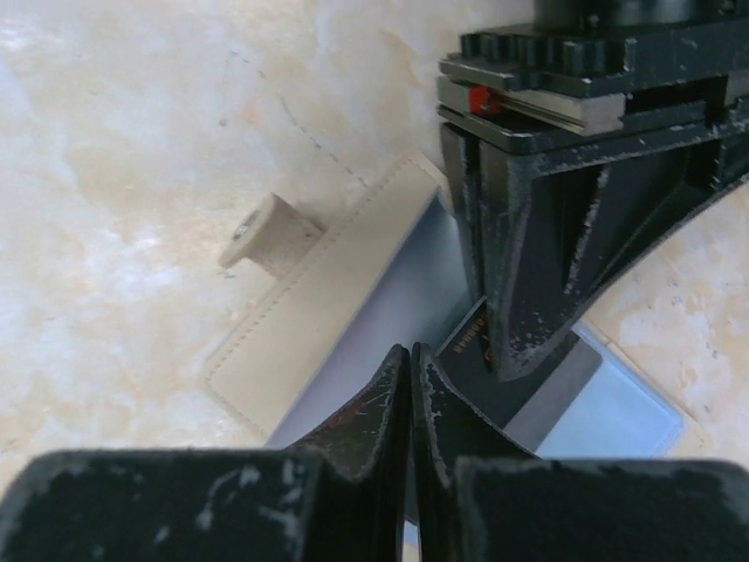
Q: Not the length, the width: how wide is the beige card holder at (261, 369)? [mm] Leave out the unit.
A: 25
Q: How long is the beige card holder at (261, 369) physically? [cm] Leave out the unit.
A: 10.5
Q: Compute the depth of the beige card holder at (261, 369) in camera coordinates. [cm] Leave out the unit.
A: 16.7
